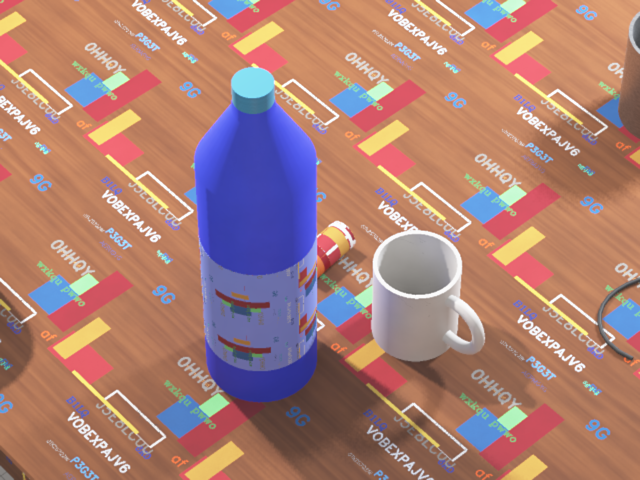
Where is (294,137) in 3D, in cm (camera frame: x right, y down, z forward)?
(-1.8, -7.3, 165.2)

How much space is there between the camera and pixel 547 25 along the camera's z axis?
2099 millimetres

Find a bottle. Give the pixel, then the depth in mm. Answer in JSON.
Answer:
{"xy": [258, 244], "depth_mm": 1681}

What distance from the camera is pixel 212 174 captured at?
165.3 cm

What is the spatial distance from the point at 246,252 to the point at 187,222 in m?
0.265

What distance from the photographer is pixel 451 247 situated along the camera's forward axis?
1.824 metres

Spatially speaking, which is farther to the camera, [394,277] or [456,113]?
[456,113]

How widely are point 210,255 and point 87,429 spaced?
192mm

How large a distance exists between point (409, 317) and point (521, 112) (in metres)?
0.297

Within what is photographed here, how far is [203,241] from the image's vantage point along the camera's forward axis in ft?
5.627

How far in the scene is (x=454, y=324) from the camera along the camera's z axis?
184.5 centimetres

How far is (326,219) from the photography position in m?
1.948

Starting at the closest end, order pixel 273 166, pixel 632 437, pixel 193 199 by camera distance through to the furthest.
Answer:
pixel 273 166
pixel 632 437
pixel 193 199

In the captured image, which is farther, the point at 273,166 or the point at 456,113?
the point at 456,113

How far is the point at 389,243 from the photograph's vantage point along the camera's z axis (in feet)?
6.004

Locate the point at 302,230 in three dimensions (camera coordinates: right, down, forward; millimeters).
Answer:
(-13, -7, 1693)

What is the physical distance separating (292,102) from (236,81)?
16.55 inches

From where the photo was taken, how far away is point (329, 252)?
6.219ft
